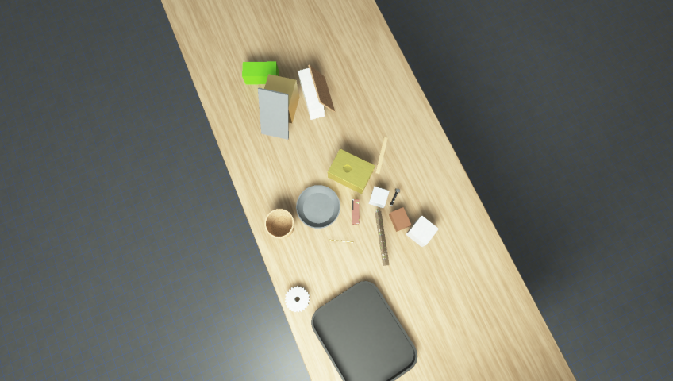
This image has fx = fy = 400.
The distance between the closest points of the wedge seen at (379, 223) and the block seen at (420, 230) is 5.1 centimetres.
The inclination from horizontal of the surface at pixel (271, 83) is 0°.
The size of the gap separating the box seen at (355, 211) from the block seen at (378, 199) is 2.5 centimetres.
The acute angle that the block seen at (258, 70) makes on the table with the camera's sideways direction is 1°.
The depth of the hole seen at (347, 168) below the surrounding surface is 0.9 centimetres.
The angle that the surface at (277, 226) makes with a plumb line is 90°.
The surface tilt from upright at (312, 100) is 89°.
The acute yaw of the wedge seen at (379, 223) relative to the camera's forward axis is 8°.
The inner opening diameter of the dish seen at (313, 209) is 10.4 centimetres.
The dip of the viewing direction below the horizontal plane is 77°.
